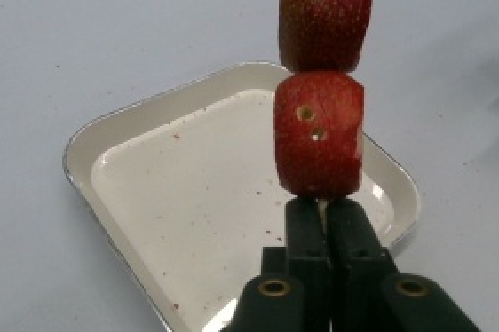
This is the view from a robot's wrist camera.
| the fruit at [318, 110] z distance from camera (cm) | 8.6 |
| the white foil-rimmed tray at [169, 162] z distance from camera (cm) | 21.9 |
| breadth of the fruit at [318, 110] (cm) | 2.0 |
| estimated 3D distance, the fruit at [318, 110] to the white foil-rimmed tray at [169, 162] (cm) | 15.1 |
